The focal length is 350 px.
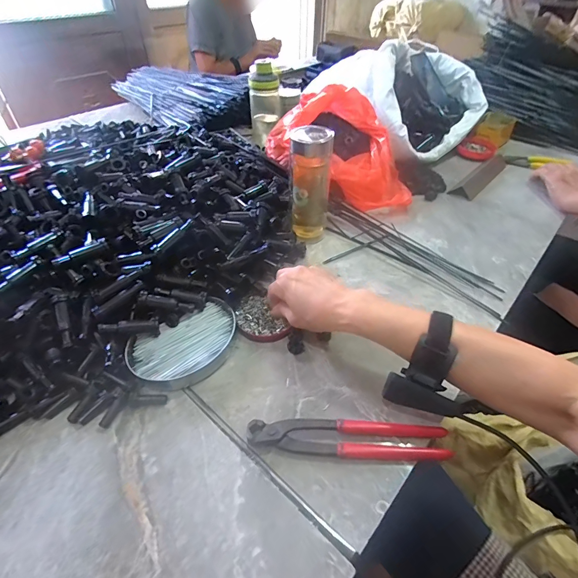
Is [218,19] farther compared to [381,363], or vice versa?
[218,19]

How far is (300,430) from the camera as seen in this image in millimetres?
361

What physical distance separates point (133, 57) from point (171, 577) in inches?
81.18

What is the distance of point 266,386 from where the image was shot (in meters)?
0.41

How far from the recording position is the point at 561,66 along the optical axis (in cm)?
92.1

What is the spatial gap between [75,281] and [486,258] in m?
0.61

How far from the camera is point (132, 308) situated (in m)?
0.44

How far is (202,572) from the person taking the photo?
0.930 feet

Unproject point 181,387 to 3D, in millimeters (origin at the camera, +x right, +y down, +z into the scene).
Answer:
(-123, 112, 401)

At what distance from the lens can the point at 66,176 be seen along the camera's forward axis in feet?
1.76

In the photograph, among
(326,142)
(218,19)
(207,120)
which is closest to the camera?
(326,142)

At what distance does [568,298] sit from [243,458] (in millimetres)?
728

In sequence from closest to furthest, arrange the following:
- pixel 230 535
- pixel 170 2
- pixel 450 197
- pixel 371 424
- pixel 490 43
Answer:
1. pixel 230 535
2. pixel 371 424
3. pixel 450 197
4. pixel 490 43
5. pixel 170 2

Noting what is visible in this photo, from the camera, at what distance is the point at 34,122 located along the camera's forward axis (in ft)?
4.98

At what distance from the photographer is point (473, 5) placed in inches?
80.10

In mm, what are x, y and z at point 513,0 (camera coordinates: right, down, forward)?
(1283, -1653, 2008)

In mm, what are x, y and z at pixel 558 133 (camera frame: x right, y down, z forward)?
(689, -399, 899)

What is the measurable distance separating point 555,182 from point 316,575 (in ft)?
2.56

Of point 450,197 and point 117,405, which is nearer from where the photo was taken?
point 117,405

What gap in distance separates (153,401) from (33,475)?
12.0cm

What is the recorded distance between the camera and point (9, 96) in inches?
56.15

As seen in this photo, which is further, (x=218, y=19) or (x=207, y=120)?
(x=218, y=19)

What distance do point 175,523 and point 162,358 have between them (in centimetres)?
16.8
